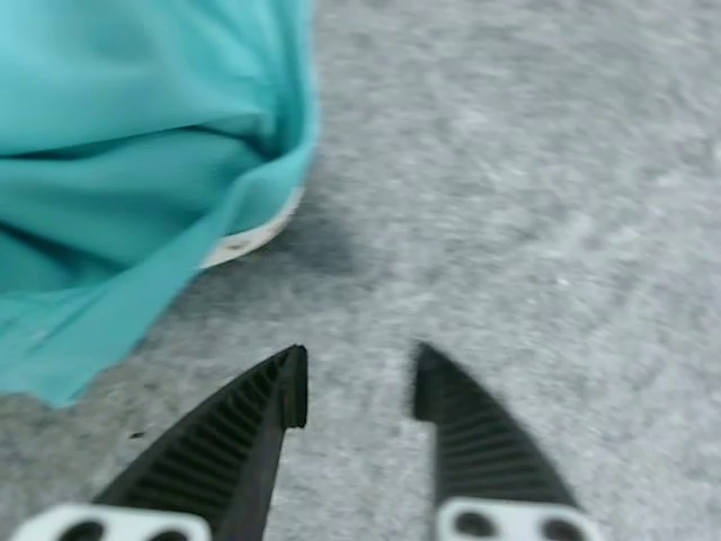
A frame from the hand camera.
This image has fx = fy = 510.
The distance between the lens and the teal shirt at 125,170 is 0.14 m.
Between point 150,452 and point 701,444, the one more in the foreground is point 150,452.
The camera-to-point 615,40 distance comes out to 0.15 m.
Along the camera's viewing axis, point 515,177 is 0.16 m out.
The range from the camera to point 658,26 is 0.15 m.
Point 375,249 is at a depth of 0.16 m.
